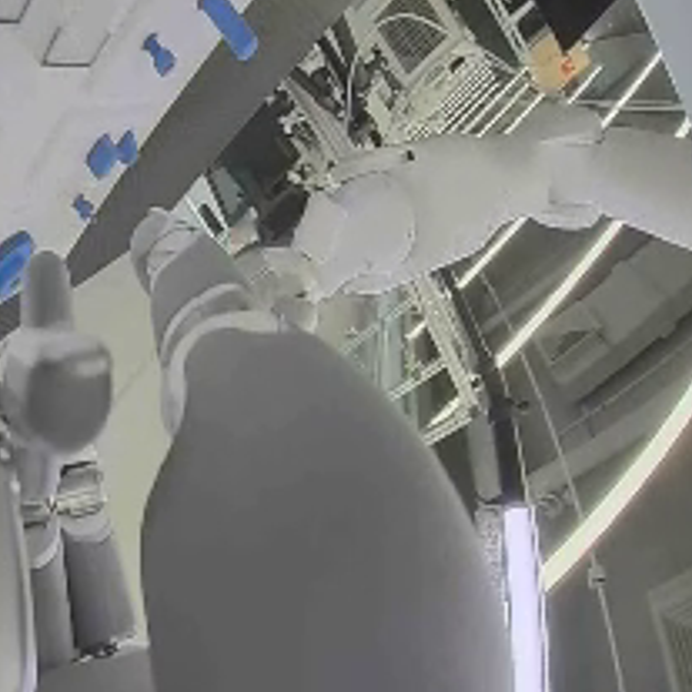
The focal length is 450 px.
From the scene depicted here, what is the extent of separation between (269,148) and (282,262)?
5.165 ft

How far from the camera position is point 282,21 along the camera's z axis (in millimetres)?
465

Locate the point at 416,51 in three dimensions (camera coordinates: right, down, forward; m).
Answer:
(0.546, -1.458, 2.743)

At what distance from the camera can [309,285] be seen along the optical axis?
455 millimetres

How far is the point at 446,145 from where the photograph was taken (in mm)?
475

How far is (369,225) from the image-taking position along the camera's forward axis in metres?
0.430

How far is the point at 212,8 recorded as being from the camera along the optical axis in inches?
9.83

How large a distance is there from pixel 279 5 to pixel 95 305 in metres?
0.911

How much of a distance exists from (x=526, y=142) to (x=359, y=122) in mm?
402

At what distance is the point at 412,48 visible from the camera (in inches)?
107.71

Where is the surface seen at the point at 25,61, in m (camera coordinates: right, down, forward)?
(-0.130, -0.108, 0.147)

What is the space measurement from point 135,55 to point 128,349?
1.001 m

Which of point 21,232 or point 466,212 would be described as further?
point 466,212

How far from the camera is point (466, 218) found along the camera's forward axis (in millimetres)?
478

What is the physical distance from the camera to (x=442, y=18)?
2513 millimetres

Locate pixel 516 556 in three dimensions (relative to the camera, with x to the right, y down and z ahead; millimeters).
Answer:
(291, 255, 705)

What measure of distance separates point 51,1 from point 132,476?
1.128 m

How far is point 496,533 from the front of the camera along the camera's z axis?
2.437 ft

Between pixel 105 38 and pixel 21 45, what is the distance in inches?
2.08
